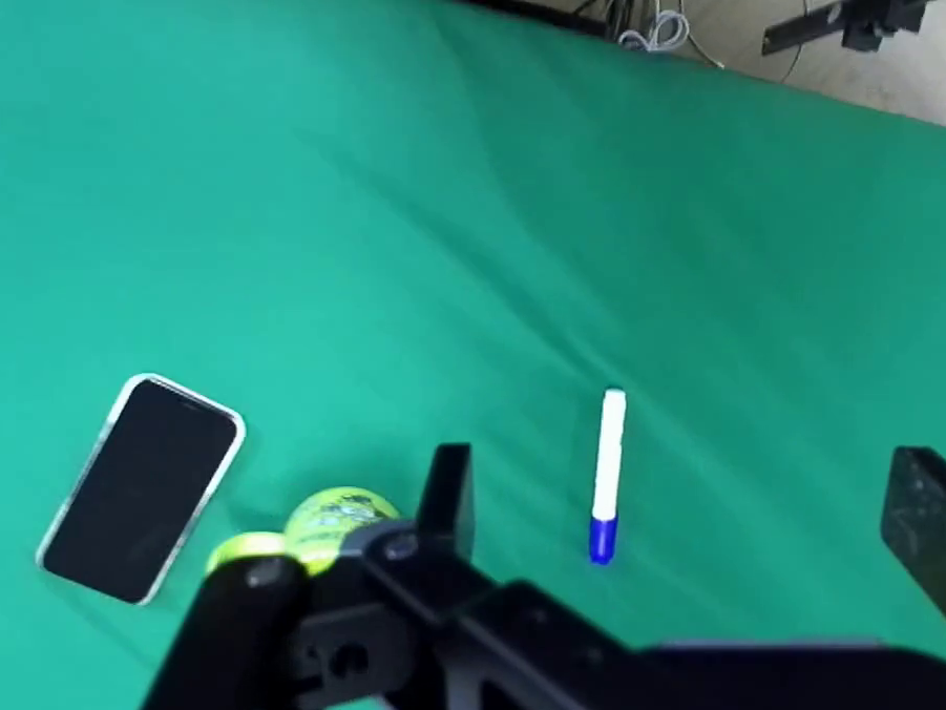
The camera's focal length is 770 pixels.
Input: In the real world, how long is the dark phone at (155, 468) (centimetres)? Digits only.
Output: 14.9
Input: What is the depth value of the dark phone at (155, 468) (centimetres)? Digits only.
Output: 49.5
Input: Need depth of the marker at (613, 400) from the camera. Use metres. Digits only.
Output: 0.538
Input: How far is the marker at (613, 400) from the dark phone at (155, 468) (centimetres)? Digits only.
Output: 30.4
